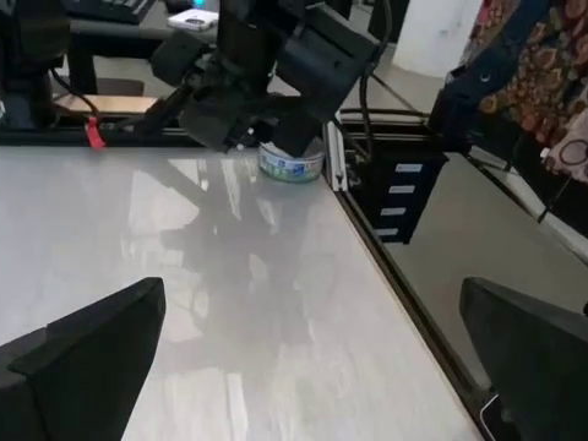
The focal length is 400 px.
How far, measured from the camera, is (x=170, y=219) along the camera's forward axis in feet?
1.32

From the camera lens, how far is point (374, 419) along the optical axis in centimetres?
26.6

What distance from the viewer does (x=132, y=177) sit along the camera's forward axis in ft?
1.48

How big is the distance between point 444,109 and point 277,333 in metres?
0.49

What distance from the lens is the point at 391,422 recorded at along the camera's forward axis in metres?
0.27

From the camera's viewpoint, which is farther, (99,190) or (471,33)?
(471,33)

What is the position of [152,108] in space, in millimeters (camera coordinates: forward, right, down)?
(483, -175, -138)

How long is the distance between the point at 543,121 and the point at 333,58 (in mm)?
2497

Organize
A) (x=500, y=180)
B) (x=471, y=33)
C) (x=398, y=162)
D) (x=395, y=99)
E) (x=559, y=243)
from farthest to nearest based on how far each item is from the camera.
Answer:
(x=471, y=33) > (x=395, y=99) > (x=500, y=180) > (x=559, y=243) > (x=398, y=162)

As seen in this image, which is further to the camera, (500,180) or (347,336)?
(500,180)

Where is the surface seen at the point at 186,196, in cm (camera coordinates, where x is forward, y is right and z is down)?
(43.9, -12.0, -2.7)

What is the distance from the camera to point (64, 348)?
64 mm

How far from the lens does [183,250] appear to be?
0.37m

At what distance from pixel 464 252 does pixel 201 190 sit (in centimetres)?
165.5

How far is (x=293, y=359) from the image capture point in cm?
29.4

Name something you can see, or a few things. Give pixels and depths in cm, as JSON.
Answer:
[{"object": "black frame rail", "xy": [370, 235], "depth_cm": 43.3}]

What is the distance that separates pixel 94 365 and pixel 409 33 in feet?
14.15

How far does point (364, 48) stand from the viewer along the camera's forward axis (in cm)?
30.7
